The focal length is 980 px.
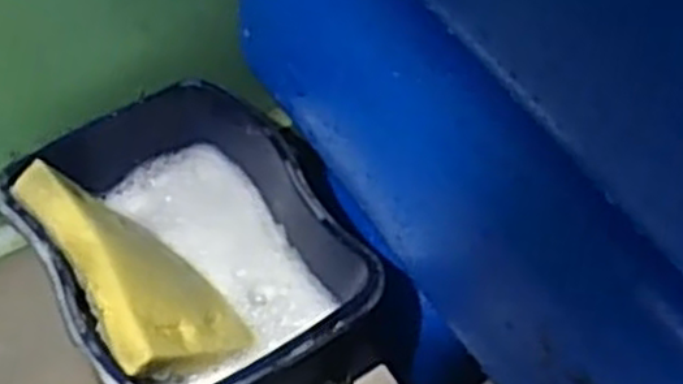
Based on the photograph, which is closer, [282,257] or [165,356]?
[165,356]

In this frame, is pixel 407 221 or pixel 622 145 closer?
pixel 622 145

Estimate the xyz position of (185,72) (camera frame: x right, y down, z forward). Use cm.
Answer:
(-9.8, -7.4, 61.7)

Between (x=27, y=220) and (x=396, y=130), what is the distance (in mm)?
232

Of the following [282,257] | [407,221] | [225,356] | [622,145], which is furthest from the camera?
[282,257]

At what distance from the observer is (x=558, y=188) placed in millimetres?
382

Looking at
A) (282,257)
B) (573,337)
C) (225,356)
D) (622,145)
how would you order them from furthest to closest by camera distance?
(282,257) → (225,356) → (573,337) → (622,145)

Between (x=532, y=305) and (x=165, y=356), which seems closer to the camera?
(x=532, y=305)

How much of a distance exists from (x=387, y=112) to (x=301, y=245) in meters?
0.15

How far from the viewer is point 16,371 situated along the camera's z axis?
3.004 feet

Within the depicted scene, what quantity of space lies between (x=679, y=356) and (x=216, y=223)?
338 mm

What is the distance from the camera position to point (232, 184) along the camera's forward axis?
64.4 centimetres

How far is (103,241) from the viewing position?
548mm

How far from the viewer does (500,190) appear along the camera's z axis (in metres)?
0.42

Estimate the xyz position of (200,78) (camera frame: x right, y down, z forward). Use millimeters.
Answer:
(-88, -71, 617)

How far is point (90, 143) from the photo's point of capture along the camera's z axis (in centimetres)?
61.6

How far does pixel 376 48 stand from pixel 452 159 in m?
0.07

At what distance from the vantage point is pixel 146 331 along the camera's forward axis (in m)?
0.52

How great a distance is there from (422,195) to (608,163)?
13.9cm

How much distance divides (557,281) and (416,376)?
29.7 centimetres

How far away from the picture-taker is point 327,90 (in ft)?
1.69

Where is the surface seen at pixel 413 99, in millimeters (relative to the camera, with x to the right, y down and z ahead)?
(33, -42, 451)

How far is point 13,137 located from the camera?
59.5 centimetres
